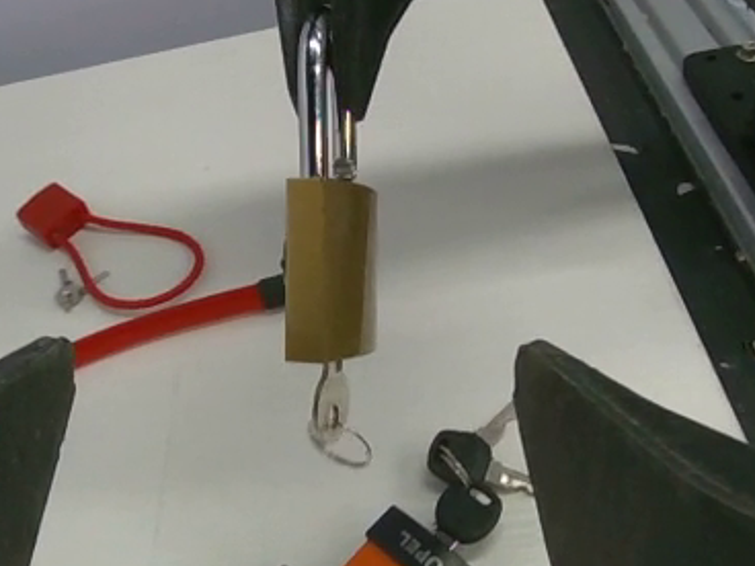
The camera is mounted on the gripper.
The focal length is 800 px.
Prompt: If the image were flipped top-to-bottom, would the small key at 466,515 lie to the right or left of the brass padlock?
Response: right

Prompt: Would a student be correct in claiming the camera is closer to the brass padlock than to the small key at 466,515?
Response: yes

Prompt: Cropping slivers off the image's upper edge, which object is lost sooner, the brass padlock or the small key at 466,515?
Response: the brass padlock

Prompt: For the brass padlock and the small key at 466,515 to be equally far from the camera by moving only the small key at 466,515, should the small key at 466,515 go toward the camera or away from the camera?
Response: toward the camera

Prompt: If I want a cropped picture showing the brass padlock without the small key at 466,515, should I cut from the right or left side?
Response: right

